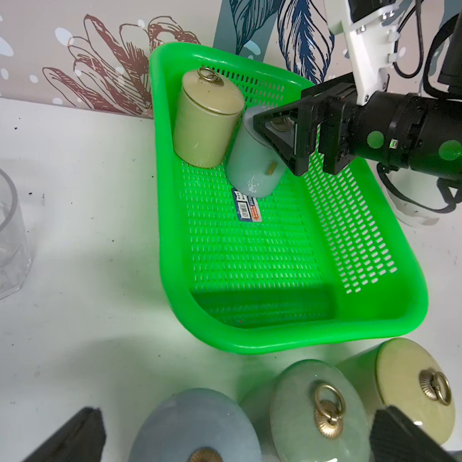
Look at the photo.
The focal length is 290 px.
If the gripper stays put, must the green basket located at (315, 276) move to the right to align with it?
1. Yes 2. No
2. No
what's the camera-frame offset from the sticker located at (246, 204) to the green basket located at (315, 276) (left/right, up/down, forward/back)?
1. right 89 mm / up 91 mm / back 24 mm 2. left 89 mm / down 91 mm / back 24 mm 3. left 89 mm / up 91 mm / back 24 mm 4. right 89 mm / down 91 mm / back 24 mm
4. right 89 mm / down 91 mm / back 24 mm
